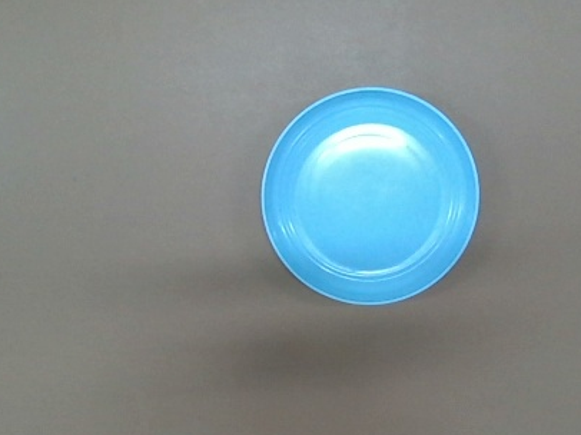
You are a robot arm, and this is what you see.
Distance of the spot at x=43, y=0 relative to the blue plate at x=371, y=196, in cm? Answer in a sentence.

From the blue plate at x=371, y=196 to the spot at x=43, y=0 it is 34.6 cm.

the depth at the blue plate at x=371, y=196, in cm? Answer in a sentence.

The image puts the blue plate at x=371, y=196 at a depth of 52.1 cm.

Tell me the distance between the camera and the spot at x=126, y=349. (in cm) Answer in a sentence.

The spot at x=126, y=349 is at a depth of 56.1 cm.

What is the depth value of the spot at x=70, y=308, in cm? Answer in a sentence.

Looking through the camera, the spot at x=70, y=308 is about 56.0 cm away.

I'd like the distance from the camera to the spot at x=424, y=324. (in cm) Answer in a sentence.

The estimated depth of the spot at x=424, y=324 from the camera is 53.7 cm.

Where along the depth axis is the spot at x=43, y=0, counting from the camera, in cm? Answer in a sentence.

Looking through the camera, the spot at x=43, y=0 is about 52.7 cm away.

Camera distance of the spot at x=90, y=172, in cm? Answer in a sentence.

The distance from the camera to the spot at x=90, y=172 is 54.2 cm.

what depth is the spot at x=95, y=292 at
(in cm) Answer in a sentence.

The spot at x=95, y=292 is at a depth of 55.6 cm.

